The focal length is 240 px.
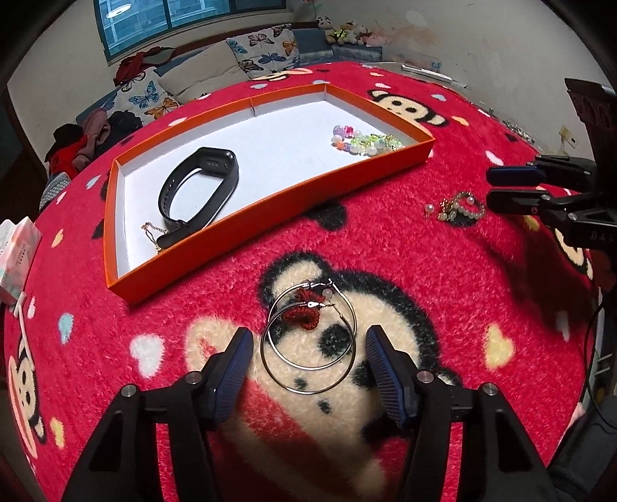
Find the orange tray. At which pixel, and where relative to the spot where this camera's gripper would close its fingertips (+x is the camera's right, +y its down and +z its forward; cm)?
(266, 205), offset (-2.5, -7.3, 0.8)

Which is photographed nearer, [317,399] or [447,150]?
[317,399]

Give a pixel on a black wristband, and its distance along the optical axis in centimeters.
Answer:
[199, 189], 18.4 centimeters

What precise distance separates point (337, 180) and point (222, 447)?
0.594 feet

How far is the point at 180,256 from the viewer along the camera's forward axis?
0.416ft

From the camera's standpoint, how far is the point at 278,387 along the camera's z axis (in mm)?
111

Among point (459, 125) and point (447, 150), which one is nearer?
point (447, 150)

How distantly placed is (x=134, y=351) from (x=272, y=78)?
0.492m

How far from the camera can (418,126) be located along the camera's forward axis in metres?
0.255

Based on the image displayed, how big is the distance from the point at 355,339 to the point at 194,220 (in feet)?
0.412

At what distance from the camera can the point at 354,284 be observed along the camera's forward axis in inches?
5.48

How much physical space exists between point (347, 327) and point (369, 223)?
7.8cm

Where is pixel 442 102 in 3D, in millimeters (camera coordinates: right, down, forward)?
(246, -303, 306)

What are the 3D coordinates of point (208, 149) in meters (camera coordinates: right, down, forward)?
(-0.088, -0.103, 0.175)

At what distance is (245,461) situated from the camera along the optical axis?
0.293 feet

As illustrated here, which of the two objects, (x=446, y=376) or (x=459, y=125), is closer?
(x=446, y=376)

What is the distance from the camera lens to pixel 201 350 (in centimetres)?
12.0

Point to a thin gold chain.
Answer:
(154, 232)

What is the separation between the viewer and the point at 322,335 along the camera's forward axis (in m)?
0.125

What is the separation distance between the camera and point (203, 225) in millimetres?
156
